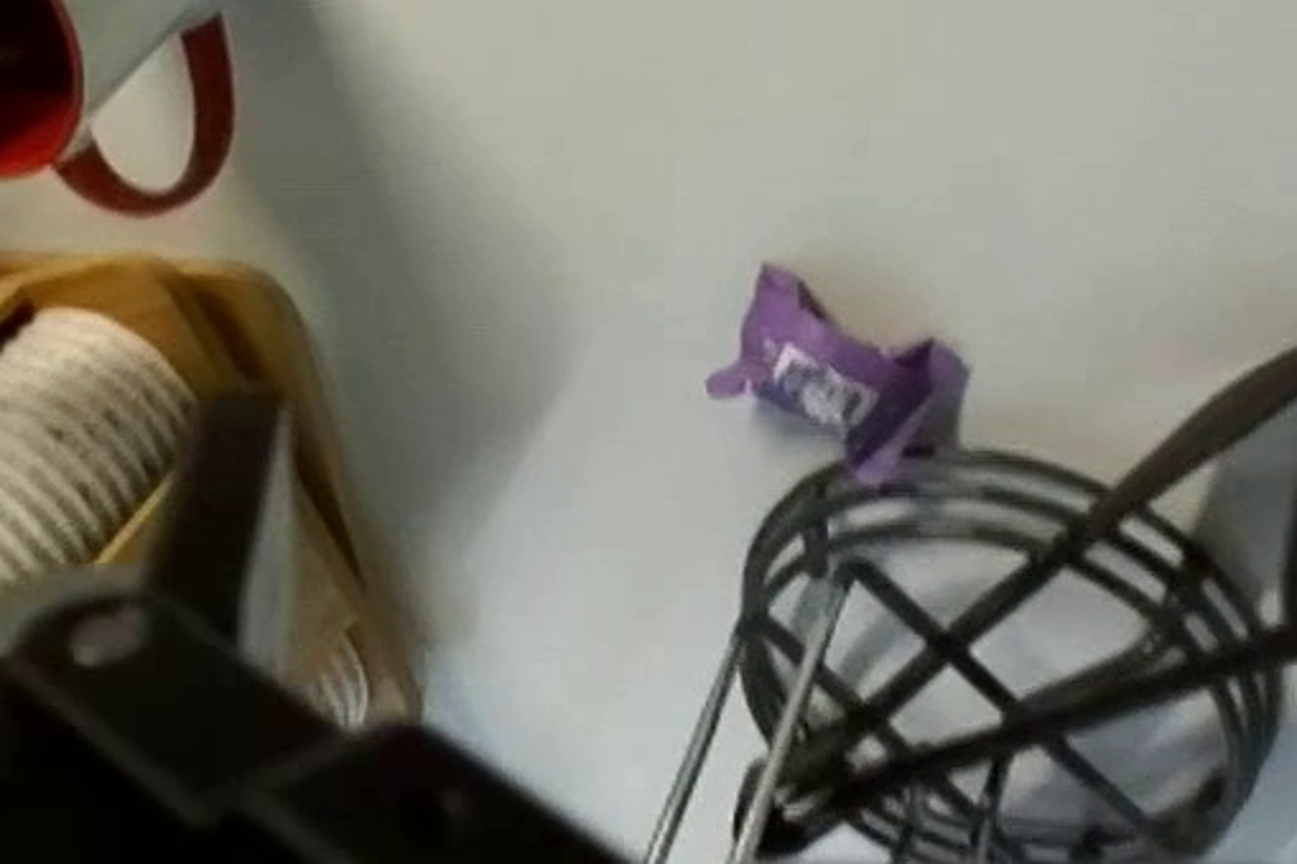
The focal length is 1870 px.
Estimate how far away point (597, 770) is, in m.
0.726
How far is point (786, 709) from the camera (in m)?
0.608
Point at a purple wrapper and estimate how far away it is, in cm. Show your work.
Location: (880, 393)
Opposite edges: (739, 331), (950, 434)
Size in pixels = sqrt((950 - 739)^2 + (434 - 331)^2) = 235 px
Real size ≈ 7.2 cm
Depth = focal length * real size / size in pixels = 1870 * 7.2 / 235 = 57.3 cm
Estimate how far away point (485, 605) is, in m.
0.702
